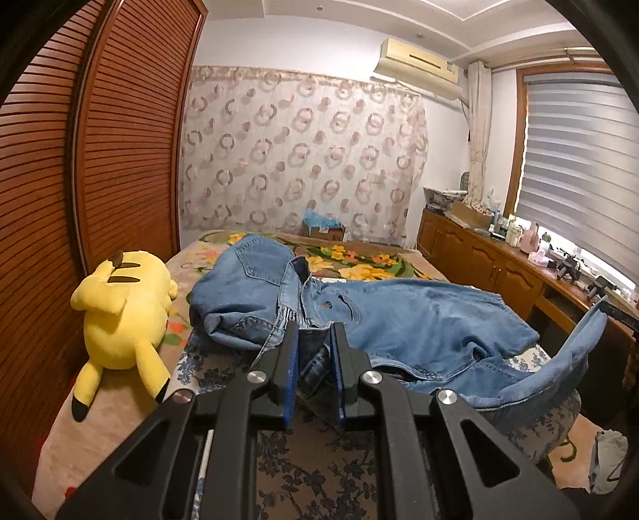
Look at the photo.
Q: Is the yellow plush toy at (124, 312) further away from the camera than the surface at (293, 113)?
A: no
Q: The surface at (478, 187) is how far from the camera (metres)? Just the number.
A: 1.840
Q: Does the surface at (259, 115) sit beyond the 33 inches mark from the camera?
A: yes
